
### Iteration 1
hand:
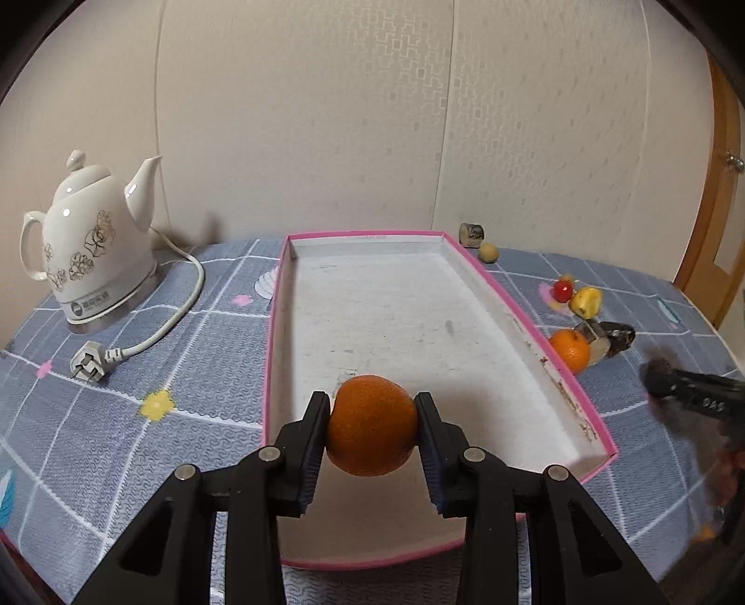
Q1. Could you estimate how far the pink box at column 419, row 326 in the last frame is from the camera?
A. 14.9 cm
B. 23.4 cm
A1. B.


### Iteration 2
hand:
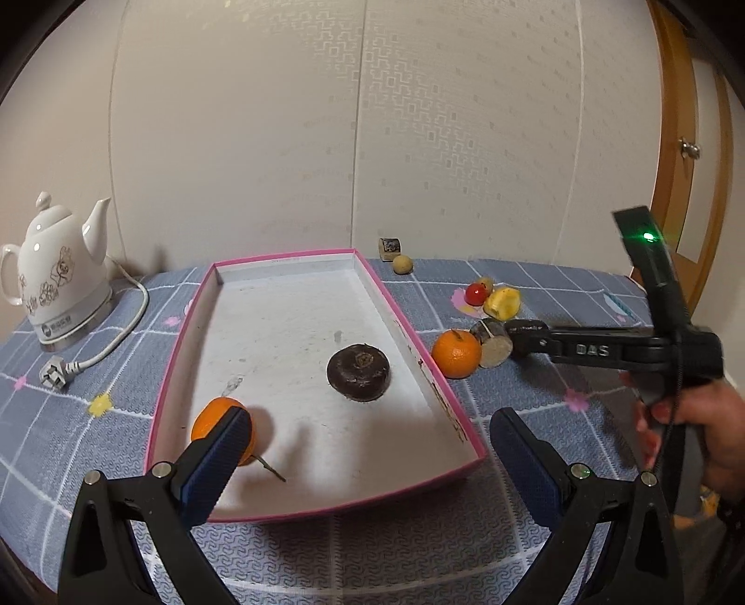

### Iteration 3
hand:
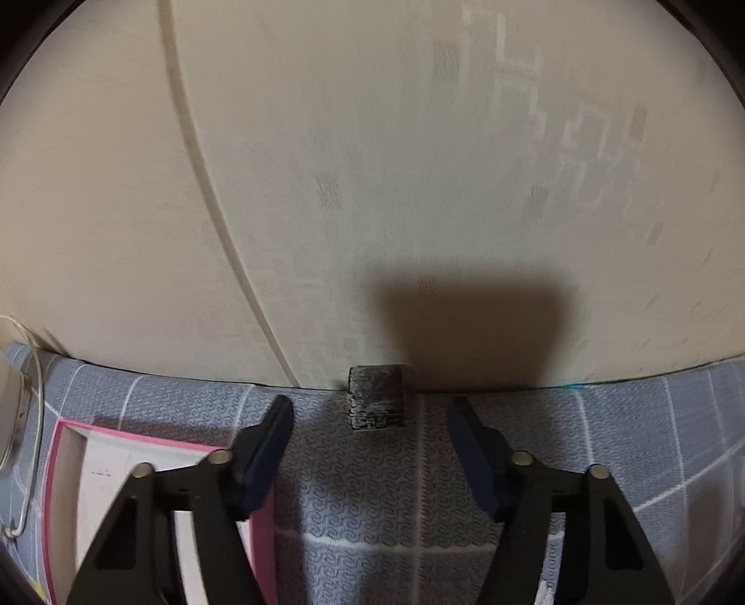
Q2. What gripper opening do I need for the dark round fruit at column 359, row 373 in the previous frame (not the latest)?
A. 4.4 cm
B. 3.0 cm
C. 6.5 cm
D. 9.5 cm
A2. A.

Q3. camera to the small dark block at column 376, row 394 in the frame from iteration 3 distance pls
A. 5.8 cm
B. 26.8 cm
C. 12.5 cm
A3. C.

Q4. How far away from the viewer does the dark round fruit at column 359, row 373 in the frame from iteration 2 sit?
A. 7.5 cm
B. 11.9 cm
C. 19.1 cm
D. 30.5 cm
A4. C.

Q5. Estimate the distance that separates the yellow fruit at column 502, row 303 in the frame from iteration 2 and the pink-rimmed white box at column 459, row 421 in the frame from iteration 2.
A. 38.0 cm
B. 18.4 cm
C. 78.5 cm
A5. B.

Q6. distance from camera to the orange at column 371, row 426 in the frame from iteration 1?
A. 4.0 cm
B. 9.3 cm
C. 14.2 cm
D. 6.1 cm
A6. B.

